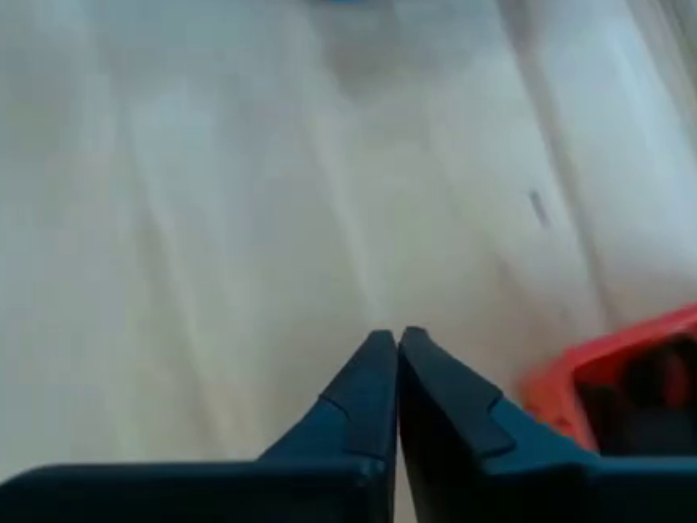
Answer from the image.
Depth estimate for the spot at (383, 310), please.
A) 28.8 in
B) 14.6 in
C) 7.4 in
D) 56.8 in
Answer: C) 7.4 in
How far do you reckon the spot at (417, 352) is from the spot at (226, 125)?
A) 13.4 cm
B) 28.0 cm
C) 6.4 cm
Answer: A) 13.4 cm
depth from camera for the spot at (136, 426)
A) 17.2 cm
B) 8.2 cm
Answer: A) 17.2 cm
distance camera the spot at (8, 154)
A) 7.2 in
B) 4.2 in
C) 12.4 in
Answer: A) 7.2 in
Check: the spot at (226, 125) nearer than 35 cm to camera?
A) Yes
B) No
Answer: A) Yes
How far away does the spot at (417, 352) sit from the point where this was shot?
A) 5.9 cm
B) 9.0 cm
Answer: B) 9.0 cm
